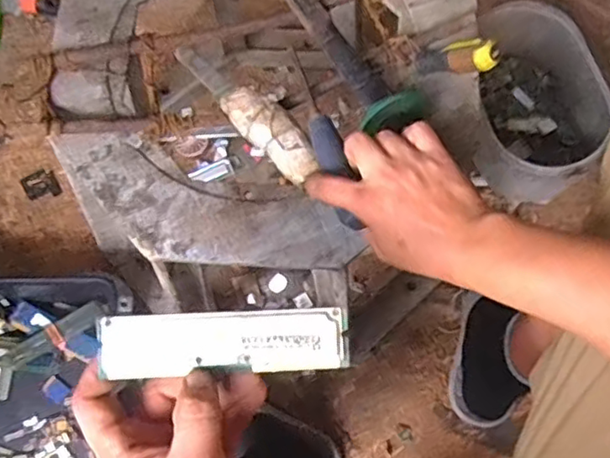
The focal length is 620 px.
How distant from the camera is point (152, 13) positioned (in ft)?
3.304

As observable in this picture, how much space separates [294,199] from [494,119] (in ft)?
1.556

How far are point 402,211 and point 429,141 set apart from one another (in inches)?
2.34

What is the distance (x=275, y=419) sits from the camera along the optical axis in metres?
0.806

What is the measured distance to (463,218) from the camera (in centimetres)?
42.2

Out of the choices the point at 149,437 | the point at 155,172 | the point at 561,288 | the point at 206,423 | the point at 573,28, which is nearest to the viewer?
the point at 206,423

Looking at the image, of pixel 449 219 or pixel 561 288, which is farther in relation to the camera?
pixel 449 219

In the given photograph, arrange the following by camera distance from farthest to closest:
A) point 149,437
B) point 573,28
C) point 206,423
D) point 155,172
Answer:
1. point 573,28
2. point 155,172
3. point 149,437
4. point 206,423

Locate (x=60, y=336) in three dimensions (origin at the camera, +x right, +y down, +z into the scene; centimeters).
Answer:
(-32.0, 14.1, 81.2)

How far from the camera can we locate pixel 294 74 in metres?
0.980

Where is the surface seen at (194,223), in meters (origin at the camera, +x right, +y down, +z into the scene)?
(-0.094, -0.005, 0.529)

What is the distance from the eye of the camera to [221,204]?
0.536 metres

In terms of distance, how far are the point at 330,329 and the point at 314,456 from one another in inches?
20.88

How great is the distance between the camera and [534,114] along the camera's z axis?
2.883ft

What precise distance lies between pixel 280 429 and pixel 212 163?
0.391 metres

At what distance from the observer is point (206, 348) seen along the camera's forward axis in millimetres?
327

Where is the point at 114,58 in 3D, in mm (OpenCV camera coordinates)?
(-176, -158, 574)

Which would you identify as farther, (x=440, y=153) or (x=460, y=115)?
(x=460, y=115)

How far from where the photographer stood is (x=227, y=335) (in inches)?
12.85

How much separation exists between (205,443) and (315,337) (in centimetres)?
7.6

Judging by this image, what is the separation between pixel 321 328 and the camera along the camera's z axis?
1.072 feet

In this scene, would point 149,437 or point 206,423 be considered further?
point 149,437

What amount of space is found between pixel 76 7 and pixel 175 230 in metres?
0.250
